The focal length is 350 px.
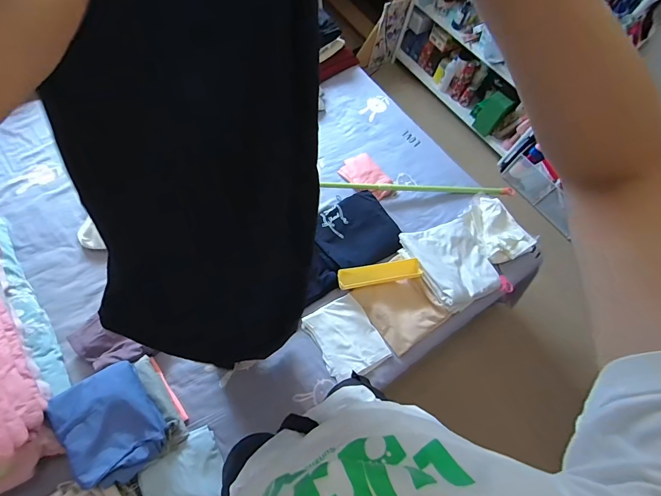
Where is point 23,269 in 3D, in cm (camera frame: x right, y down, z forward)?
(-89.2, 6.3, 97.0)

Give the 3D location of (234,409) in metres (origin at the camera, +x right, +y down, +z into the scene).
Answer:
(-0.248, 0.415, 0.903)

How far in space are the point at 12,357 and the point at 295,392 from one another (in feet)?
2.139

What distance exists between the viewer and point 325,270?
3.661 feet

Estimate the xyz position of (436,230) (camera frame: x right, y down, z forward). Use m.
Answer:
(0.351, -0.059, 1.182)

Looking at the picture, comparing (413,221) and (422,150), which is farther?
(422,150)

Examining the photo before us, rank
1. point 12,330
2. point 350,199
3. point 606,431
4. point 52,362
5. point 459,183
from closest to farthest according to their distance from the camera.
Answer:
point 606,431, point 12,330, point 52,362, point 350,199, point 459,183

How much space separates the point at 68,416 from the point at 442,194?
4.122 feet

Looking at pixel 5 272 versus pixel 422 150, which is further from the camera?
pixel 422 150

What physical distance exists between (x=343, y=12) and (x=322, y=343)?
191.7 cm

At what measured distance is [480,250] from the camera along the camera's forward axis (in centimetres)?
121.0

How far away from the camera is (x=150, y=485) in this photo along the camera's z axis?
80.3cm

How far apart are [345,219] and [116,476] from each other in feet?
2.934

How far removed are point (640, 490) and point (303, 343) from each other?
2.782 ft

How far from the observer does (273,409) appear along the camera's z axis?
0.916 meters

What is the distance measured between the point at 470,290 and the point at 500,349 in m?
0.518

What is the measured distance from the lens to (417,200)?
1307 mm

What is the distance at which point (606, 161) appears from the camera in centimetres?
25.0

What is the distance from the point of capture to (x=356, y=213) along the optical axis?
119.3 centimetres

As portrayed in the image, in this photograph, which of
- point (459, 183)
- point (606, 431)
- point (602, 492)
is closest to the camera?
point (602, 492)

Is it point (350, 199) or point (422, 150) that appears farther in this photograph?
point (422, 150)

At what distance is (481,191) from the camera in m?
1.319

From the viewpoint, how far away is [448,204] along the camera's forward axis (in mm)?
1283
